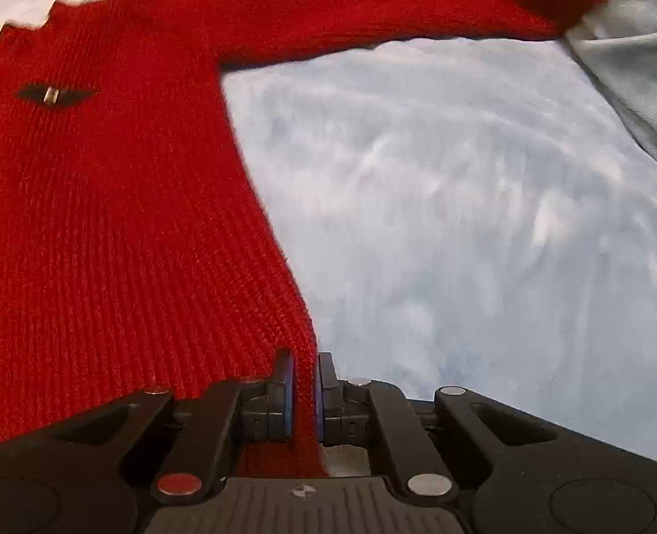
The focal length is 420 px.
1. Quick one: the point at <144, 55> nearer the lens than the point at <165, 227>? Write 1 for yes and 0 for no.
0
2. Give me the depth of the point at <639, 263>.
The point at <639, 263> sits about 8.2 in away.
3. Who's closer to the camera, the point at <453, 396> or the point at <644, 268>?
Looks like the point at <453, 396>.
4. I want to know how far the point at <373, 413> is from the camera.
About 3.5 in.
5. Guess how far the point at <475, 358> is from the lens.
Roughly 7.4 in.
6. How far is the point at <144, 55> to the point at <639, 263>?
~14.9 in
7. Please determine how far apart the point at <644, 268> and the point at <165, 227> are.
About 10.8 in, straight-line.
